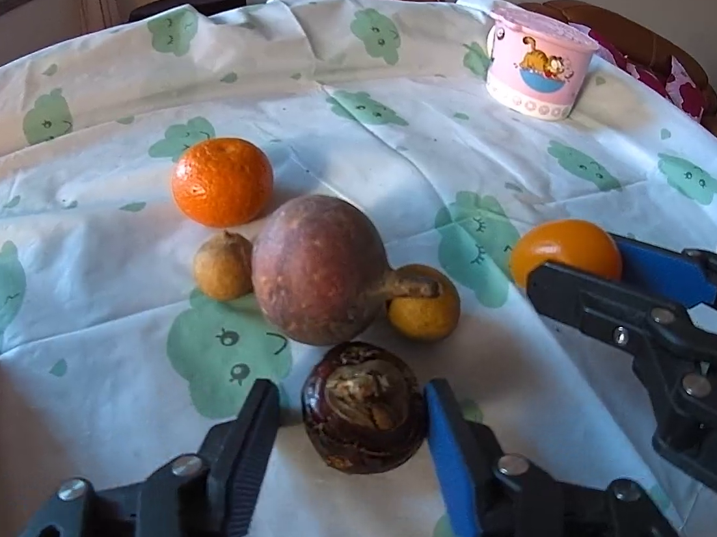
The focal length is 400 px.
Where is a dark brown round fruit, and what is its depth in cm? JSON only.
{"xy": [365, 418], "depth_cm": 10.2}
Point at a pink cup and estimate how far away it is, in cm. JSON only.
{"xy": [539, 57], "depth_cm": 25.4}
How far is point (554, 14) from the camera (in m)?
1.694
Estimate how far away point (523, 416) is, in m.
0.125
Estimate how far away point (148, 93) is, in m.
0.243
